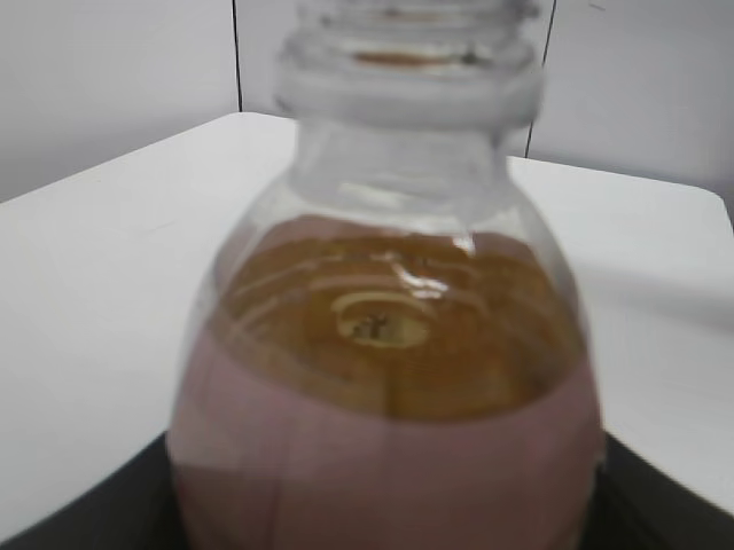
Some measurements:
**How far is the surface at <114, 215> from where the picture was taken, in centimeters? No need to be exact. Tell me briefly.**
Roughly 47cm from the viewpoint.

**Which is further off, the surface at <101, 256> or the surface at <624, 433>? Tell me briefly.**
the surface at <101, 256>

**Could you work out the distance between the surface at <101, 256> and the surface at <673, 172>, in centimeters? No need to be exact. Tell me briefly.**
Just about 56cm.

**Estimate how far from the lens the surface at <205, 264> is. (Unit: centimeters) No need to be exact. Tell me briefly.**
Somewhere near 41cm.

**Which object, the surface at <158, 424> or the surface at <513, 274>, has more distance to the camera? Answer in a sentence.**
The surface at <513, 274> is further.

